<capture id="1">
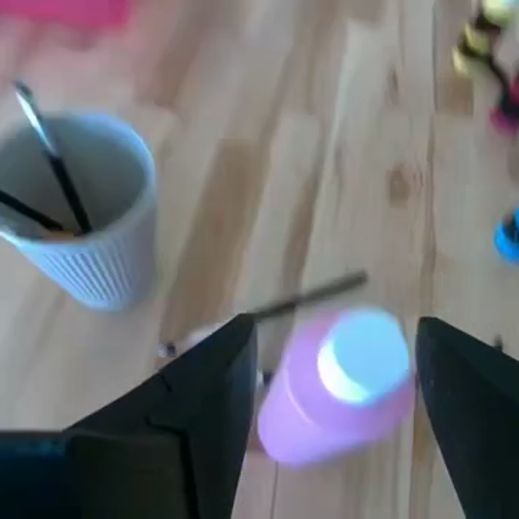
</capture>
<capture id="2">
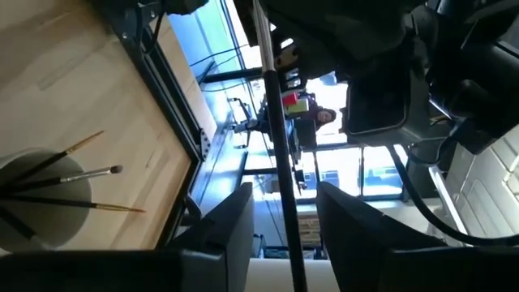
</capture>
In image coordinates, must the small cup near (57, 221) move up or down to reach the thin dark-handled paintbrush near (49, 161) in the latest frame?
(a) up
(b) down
(a)
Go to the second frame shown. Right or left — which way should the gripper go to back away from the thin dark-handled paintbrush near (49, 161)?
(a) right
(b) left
(a)
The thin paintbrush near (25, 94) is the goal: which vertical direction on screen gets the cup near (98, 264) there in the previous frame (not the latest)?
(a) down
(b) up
(b)
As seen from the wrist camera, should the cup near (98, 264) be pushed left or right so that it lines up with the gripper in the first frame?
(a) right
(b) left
(a)
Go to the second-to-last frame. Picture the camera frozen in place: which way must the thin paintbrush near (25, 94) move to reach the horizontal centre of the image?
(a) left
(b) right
(b)
